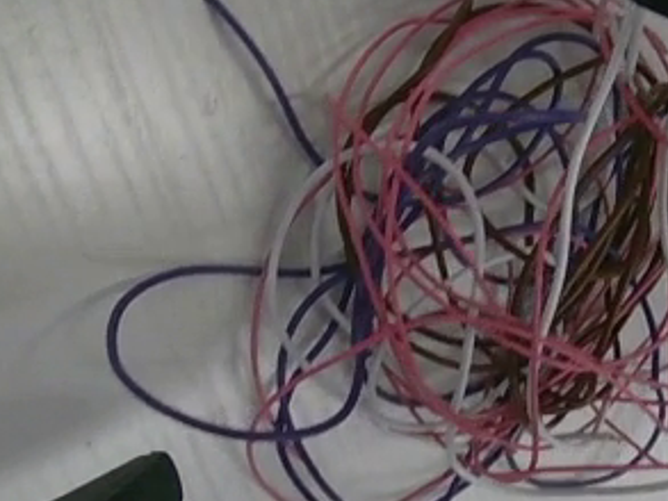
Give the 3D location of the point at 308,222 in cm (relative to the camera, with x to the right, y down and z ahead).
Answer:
(-0.5, -0.6, 19.7)

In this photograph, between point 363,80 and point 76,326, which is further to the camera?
point 363,80

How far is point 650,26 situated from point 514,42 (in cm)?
4.4

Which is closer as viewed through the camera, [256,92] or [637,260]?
[256,92]

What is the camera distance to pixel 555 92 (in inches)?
8.63

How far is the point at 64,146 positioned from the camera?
0.174 m

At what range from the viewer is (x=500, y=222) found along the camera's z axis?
0.217 m

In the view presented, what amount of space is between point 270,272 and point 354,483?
5.6cm

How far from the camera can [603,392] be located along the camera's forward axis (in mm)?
233

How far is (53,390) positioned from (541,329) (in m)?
0.107

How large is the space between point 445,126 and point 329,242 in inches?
1.45

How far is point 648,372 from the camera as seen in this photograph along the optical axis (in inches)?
9.63

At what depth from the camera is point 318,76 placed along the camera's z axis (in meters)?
0.194

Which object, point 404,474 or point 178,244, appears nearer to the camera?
point 178,244

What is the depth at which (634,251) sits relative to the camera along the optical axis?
8.68 inches

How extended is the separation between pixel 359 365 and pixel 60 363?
6.4 cm

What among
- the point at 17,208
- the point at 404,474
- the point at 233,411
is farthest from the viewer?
the point at 404,474

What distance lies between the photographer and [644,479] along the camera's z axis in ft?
0.830

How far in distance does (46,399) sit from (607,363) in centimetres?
13.9

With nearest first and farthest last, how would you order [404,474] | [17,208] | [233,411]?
1. [17,208]
2. [233,411]
3. [404,474]

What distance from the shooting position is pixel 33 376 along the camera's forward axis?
17.6cm

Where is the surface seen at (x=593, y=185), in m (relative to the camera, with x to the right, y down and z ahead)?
(0.065, -0.016, 0.222)

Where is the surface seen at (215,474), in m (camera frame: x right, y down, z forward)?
(-0.026, 0.049, 0.194)
